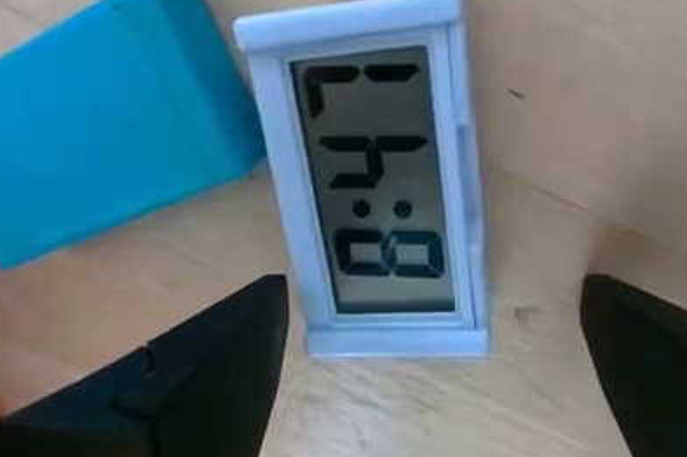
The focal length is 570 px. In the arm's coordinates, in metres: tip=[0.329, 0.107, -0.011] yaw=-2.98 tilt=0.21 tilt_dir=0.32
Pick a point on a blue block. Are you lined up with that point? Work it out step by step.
Blue block: at (79, 119)
Spot straight below the gripper: (444, 298)
Error right in the image: about -0.060 m
Error up in the image: about 0.035 m
Image right, in the arm's axes = (cos(yaw), sin(yaw)) = (cos(-2.98), sin(-2.98)) = (-0.987, -0.161)
Image up, in the arm's axes = (-sin(yaw), cos(yaw)) = (0.161, -0.987)
Move = error right * image right + error up * image up = -0.060 * (-0.987, -0.161) + 0.035 * (0.161, -0.987) = (0.065, -0.025) m
Target = tip + move = (0.329, 0.107) + (0.065, -0.025) = (0.394, 0.082) m
Length of the move = sqrt(0.065^2 + (-0.025)^2) = 0.070 m
Lined up (within 0.02 m)? 0.070 >= 0.02, so no
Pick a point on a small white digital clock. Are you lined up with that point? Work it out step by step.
Small white digital clock: at (379, 170)
Spot straight below the gripper: (444, 298)
Error right in the image: about -0.012 m
Error up in the image: about 0.026 m
Image right, in the arm's axes = (cos(yaw), sin(yaw)) = (cos(-2.98), sin(-2.98)) = (-0.987, -0.161)
Image up, in the arm's axes = (-sin(yaw), cos(yaw)) = (0.161, -0.987)
Move = error right * image right + error up * image up = -0.012 * (-0.987, -0.161) + 0.026 * (0.161, -0.987) = (0.016, -0.024) m
Target = tip + move = (0.329, 0.107) + (0.016, -0.024) = (0.345, 0.083) m
Length of the move = sqrt(0.016^2 + (-0.024)^2) = 0.029 m
Lined up (within 0.02 m)? 0.029 >= 0.02, so no
